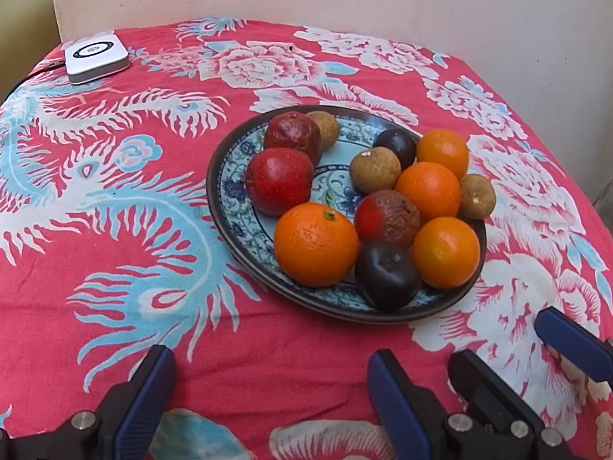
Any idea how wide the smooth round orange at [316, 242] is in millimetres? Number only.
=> 33
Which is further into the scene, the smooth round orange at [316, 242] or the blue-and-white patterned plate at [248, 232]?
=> blue-and-white patterned plate
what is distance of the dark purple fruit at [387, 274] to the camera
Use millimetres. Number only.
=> 121
